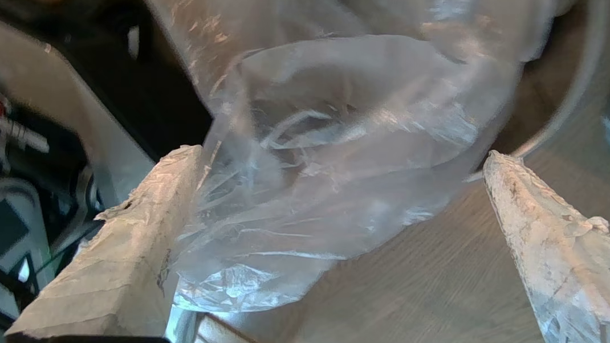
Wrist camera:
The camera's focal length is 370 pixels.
Operator: Pixel (436, 317) or pixel (7, 113): which one is farther away from the camera?
Robot: pixel (436, 317)
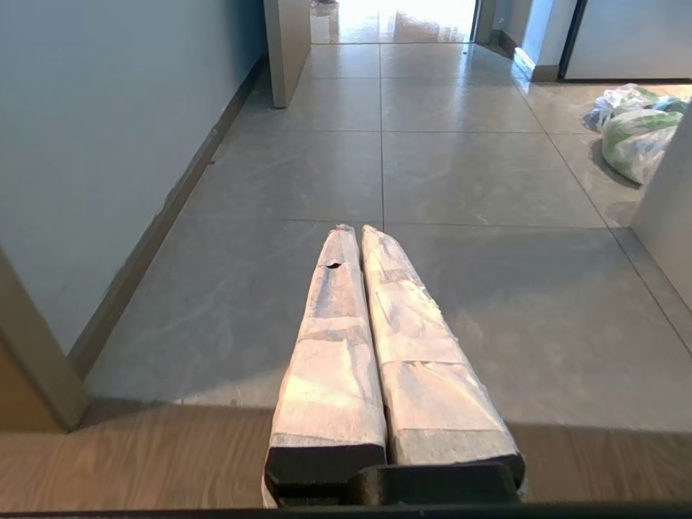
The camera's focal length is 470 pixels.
Operator: Pixel (372, 43) or pixel (31, 187): which one is farther away from the camera?
Robot: pixel (372, 43)
